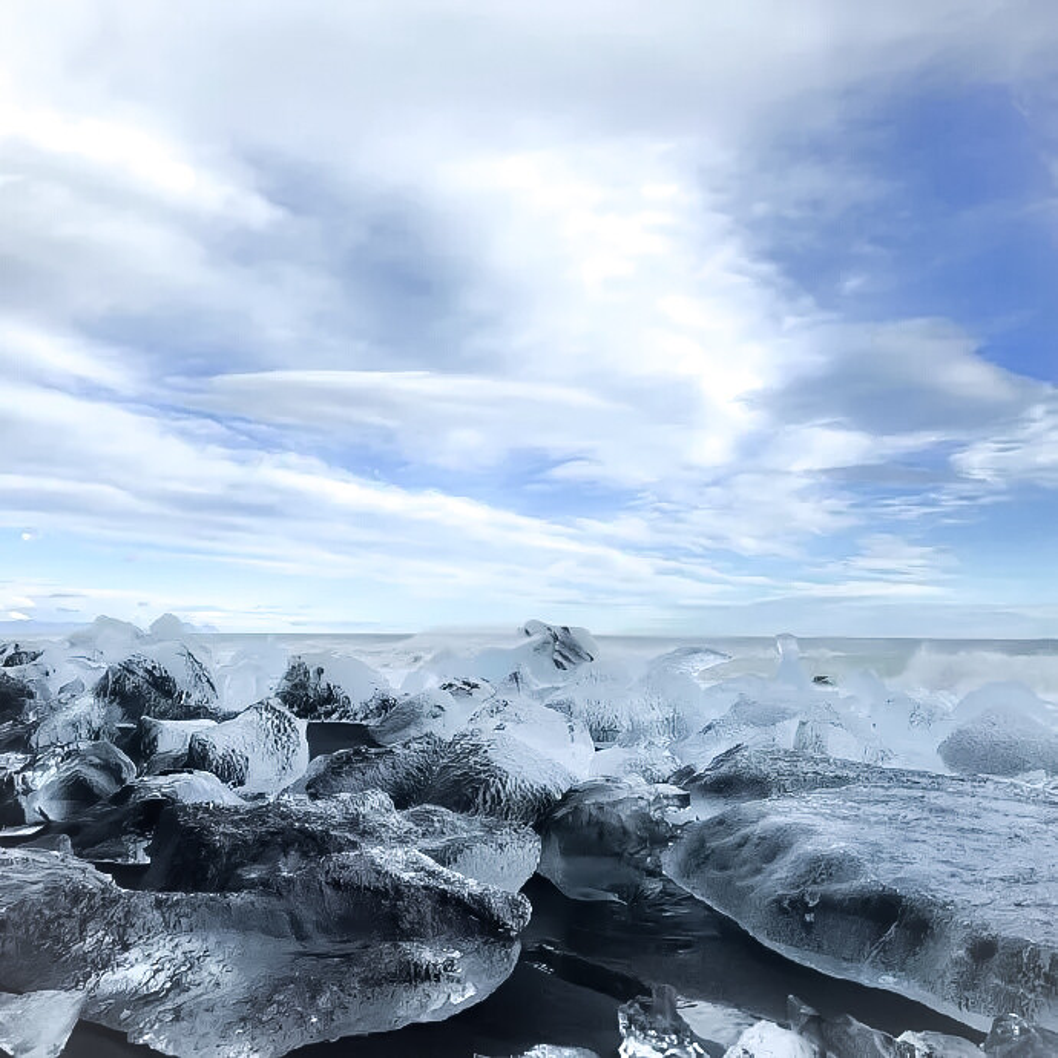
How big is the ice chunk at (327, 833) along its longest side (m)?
It comes to about 1.250 m.
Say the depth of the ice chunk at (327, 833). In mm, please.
That's 4100 mm.
